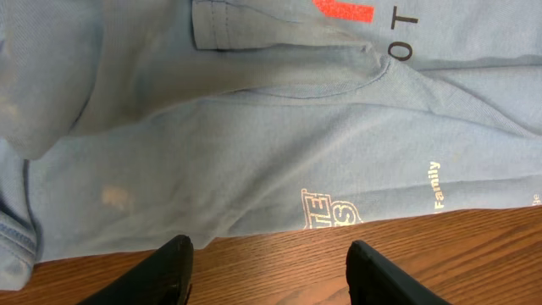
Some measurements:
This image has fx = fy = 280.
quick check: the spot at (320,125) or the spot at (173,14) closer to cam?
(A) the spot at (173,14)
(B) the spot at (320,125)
(A) the spot at (173,14)

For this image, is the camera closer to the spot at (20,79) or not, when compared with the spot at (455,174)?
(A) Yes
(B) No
(A) Yes

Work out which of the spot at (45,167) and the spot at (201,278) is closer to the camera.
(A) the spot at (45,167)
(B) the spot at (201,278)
(A) the spot at (45,167)

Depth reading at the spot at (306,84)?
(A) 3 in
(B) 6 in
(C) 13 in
(B) 6 in

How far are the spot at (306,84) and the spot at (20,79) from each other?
6 in

